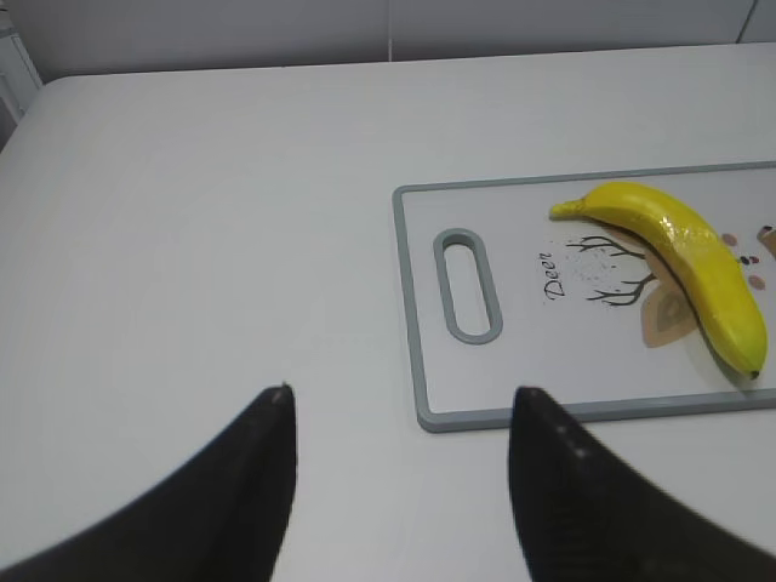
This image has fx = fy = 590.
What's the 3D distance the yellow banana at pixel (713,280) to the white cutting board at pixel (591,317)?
81 millimetres

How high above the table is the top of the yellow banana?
38 millimetres

